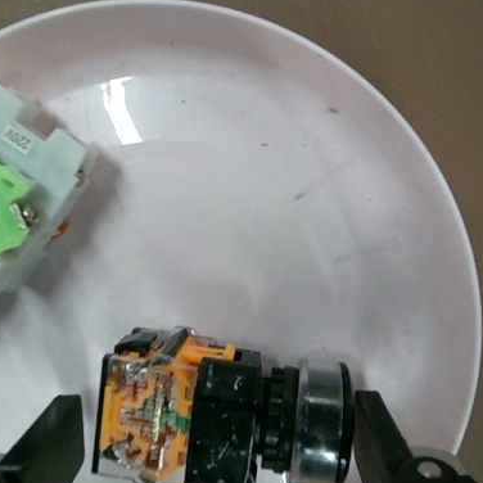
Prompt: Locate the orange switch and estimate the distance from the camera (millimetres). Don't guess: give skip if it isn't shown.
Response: (224, 415), 128 millimeters

